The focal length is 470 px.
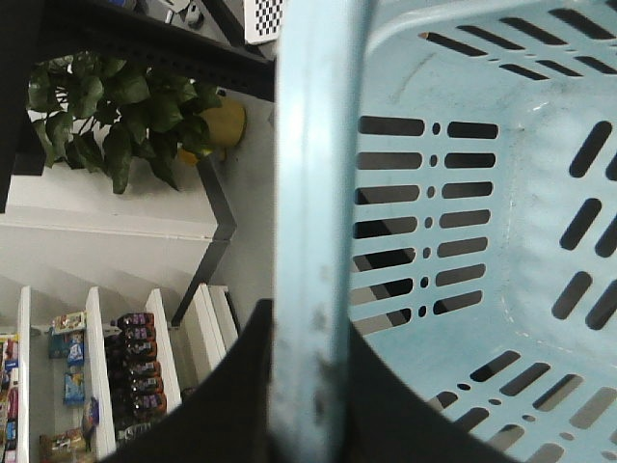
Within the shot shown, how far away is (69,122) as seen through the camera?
2.129 metres

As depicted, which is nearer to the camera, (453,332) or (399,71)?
(399,71)

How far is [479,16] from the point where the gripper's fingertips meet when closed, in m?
0.137

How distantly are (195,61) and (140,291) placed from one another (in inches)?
83.16

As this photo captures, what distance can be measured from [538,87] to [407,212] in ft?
0.323

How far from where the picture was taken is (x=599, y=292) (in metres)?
0.265

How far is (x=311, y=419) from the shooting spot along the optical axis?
0.254 ft

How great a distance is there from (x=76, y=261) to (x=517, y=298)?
2.441 meters

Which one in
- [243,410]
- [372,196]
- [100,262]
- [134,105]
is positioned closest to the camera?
[243,410]

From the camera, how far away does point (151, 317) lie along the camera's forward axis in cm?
239.9

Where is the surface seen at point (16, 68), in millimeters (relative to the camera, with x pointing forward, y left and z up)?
(499, 292, 150)

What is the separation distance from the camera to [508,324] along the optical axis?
301 mm

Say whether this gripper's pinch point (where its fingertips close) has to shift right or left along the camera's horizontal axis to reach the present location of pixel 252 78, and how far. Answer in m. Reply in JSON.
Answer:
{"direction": "left", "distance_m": 0.093}

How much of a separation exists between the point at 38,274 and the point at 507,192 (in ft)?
8.200

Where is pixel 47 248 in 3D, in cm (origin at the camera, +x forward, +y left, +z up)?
(226.2, 117.7, -16.7)

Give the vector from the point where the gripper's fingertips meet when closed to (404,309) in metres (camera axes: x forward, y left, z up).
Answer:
(0.149, -0.059, -0.024)

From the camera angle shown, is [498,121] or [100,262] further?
[100,262]

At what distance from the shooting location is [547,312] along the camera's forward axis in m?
0.287

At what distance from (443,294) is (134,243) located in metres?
2.371

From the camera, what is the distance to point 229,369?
83mm

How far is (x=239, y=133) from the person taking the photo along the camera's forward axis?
2.629 metres

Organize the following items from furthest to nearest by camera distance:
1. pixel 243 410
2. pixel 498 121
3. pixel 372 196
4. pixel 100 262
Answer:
1. pixel 100 262
2. pixel 498 121
3. pixel 372 196
4. pixel 243 410

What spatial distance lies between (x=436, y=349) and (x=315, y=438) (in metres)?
0.214

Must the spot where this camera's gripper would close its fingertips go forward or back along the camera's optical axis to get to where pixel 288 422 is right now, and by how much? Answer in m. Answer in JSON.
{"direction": "back", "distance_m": 0.042}

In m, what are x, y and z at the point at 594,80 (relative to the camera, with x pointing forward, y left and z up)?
(0.243, -0.149, 0.067)

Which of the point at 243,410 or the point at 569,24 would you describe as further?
the point at 569,24

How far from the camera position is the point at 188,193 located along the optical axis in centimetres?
269.4
